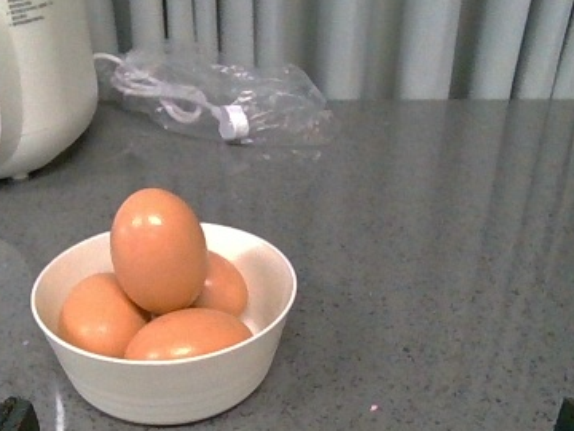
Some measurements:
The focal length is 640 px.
(1) For the bowl at 184,391 to reach the egg at 158,241, which vertical direction in the image does it need to move?
Solution: Up
(2) Do you think the egg at 158,241 is narrow enough for the gripper fingers if they open to 30 millimeters? Yes or no?
Solution: No
